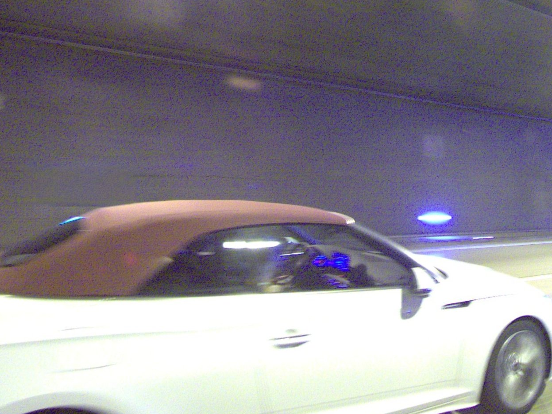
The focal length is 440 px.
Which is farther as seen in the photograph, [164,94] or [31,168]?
[164,94]

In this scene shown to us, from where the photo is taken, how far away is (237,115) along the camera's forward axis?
10.9 metres

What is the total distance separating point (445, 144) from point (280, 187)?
6197mm

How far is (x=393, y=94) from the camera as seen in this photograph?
12711 mm

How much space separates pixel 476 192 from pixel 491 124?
2487 mm

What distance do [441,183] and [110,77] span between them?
10013mm

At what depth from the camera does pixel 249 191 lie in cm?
1097

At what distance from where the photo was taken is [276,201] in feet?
37.2

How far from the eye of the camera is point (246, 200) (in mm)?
10945

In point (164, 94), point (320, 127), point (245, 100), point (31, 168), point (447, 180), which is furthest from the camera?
point (447, 180)

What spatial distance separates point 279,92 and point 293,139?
1226mm

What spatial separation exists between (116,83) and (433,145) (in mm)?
9340

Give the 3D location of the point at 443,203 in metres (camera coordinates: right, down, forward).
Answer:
(5.47, -0.13, 13.75)

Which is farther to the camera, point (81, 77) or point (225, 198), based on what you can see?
point (225, 198)

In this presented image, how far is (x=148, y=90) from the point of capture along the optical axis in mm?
9970

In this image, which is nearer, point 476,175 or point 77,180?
point 77,180

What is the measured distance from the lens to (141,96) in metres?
9.93

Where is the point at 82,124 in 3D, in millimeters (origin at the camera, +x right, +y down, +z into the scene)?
(-3977, -1655, 9438)

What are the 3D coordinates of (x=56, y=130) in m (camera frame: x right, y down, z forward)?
(-4.41, -1.50, 9.28)

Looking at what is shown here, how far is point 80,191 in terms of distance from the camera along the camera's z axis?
30.6 feet

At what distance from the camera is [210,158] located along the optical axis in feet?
34.7

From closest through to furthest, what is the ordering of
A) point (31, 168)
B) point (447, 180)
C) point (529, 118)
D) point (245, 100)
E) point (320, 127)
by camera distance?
1. point (31, 168)
2. point (245, 100)
3. point (320, 127)
4. point (447, 180)
5. point (529, 118)

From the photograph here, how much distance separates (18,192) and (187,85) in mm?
4035
